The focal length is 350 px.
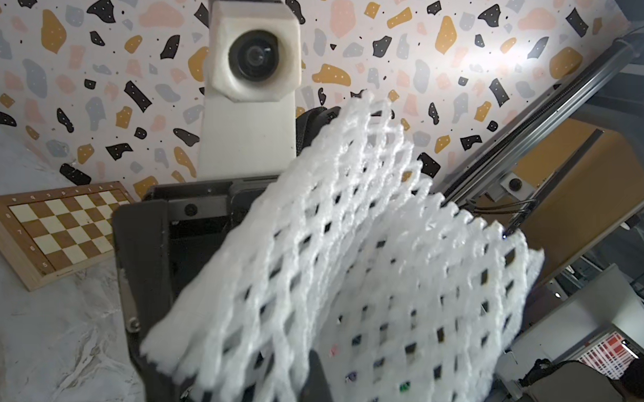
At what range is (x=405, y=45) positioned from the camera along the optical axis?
2.212 feet

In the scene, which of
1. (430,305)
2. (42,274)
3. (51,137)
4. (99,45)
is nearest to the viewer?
(430,305)

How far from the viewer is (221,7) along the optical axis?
12.7 cm

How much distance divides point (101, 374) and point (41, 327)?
3.48 inches

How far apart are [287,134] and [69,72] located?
0.61 metres

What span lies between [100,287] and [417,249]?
0.53 meters

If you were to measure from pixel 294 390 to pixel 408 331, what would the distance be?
3.9 centimetres

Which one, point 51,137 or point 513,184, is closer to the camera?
point 51,137

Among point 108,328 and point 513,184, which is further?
point 513,184

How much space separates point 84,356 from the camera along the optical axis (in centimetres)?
42.7

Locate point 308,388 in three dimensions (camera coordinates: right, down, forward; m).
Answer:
(-0.003, 0.038, 0.081)

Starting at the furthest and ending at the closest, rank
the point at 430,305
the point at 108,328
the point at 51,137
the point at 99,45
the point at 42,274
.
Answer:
the point at 51,137 → the point at 99,45 → the point at 108,328 → the point at 42,274 → the point at 430,305

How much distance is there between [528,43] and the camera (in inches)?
27.94

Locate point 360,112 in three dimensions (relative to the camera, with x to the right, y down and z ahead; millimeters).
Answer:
(13, -29, 120)

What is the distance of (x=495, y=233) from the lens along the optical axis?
116 mm

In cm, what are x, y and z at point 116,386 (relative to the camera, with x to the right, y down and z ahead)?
(-25.2, 21.0, 43.6)

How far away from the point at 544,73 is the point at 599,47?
114mm

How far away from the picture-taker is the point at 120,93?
23.72 inches

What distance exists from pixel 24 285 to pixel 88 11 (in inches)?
16.22

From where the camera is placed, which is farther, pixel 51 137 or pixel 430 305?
pixel 51 137

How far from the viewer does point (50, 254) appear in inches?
17.22

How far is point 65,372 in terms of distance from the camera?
40.0cm

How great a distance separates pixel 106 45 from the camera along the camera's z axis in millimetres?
569
